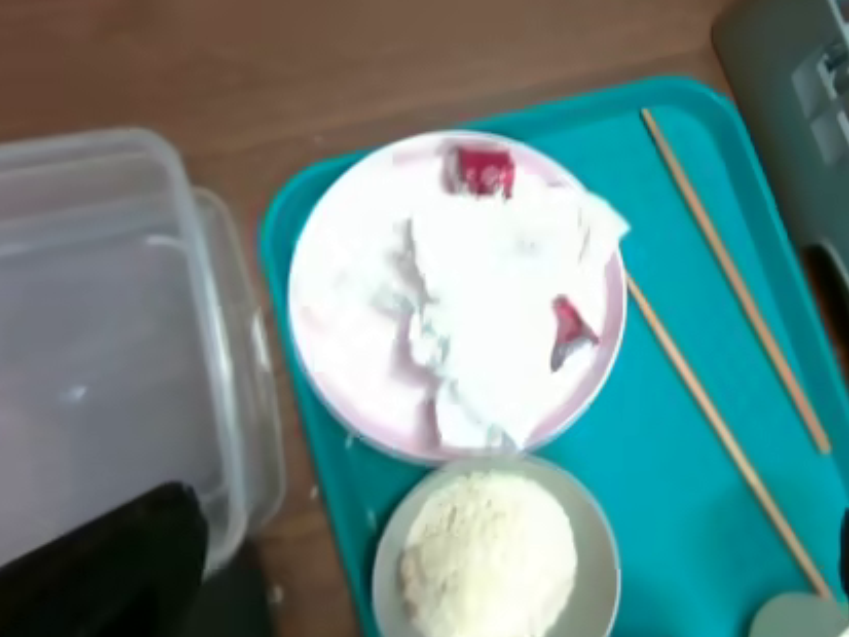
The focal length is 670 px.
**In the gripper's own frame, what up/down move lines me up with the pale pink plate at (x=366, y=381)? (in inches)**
It's 5.5 inches down.

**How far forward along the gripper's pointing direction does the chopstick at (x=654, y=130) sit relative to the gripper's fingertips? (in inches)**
14.1 inches in the pointing direction.

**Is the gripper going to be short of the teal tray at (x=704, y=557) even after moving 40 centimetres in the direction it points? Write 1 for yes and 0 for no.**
0

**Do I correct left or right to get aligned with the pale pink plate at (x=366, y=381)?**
Pretty sure it's left.

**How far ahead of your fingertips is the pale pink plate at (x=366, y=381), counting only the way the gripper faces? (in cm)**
Close to 23.8 centimetres.

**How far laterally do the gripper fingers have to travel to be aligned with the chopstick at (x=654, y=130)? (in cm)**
Close to 8.2 centimetres to the right.

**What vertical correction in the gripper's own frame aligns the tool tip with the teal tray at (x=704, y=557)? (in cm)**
The gripper should go 23.9 centimetres down.

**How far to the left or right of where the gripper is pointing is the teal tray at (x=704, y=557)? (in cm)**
Close to 10.3 centimetres to the right.

